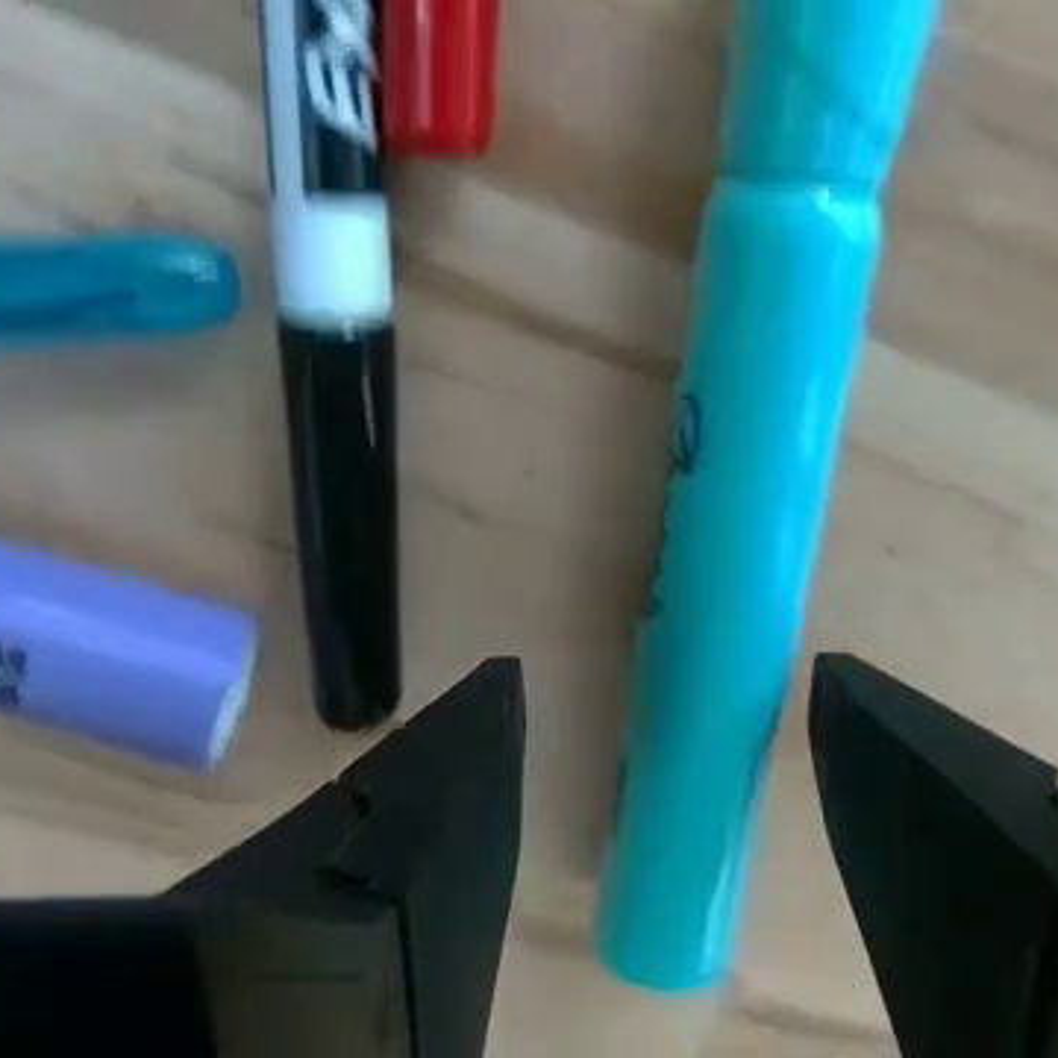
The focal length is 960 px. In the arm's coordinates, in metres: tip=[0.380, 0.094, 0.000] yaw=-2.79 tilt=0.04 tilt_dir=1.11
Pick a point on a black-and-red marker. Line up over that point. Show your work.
Black-and-red marker: at (345, 442)
Going straight down, the gripper lands at: (679, 696)
Gap right in the image ≈ -0.035 m
Gap up in the image ≈ 0.029 m
Image right, in the arm's axes = (cos(yaw), sin(yaw)) = (cos(-2.79), sin(-2.79)) = (-0.939, -0.344)
Image up, in the arm's axes = (-sin(yaw), cos(yaw)) = (0.344, -0.939)
Move = gap right × image right + gap up × image up = -0.035 × (-0.939, -0.344) + 0.029 × (0.344, -0.939) = (0.043, -0.015) m
New position = tip + move = (0.380, 0.094) + (0.043, -0.015) = (0.423, 0.079) m
Length of the move = √(0.043² + (-0.015)²) = 0.046 m
Already lined up (within 0.02 m)? 0.046 ≥ 0.02, so no
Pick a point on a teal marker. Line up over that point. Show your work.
Teal marker: at (733, 501)
Going straight down, the gripper lands at: (679, 696)
Gap right in the image ≈ 0.005 m
Gap up in the image ≈ 0.024 m
Image right, in the arm's axes = (cos(yaw), sin(yaw)) = (cos(-2.79), sin(-2.79)) = (-0.939, -0.344)
Image up, in the arm's axes = (-sin(yaw), cos(yaw)) = (0.344, -0.939)
Move = gap right × image right + gap up × image up = 0.005 × (-0.939, -0.344) + 0.024 × (0.344, -0.939) = (0.004, -0.024) m
New position = tip + move = (0.380, 0.094) + (0.004, -0.024) = (0.384, 0.070) m
Length of the move = √(0.004² + (-0.024)²) = 0.024 m
Already lined up (within 0.02 m)? 0.024 ≥ 0.02, so no
